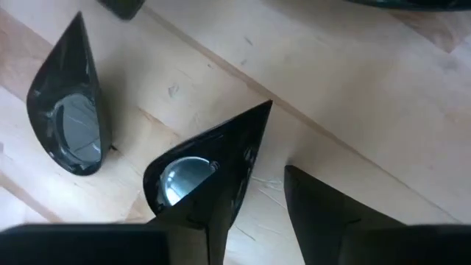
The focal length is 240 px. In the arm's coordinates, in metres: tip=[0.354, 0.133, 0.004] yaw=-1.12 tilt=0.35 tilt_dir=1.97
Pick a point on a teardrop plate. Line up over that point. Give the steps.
Teardrop plate: at (193, 175)
Where the gripper would land: (259, 173)
Offset right in the picture ~ -0.027 m
Offset up in the picture ~ 0.001 m
Picture right, in the arm's axes = (cos(yaw), sin(yaw)) = (cos(-1.12), sin(-1.12)) = (0.436, -0.900)
Picture up, in the arm's axes = (-sin(yaw), cos(yaw)) = (0.900, 0.436)
Move = offset right * picture right + offset up * picture up = -0.027 * (0.436, -0.900) + 0.001 * (0.900, 0.436) = (-0.011, 0.025) m
Target = tip + move = (0.354, 0.133) + (-0.011, 0.025) = (0.343, 0.158) m
Distance to move = sqrt((-0.011)**2 + 0.025**2) = 0.027 m
Already lined up (within 0.02 m)? 0.027 >= 0.02, so no
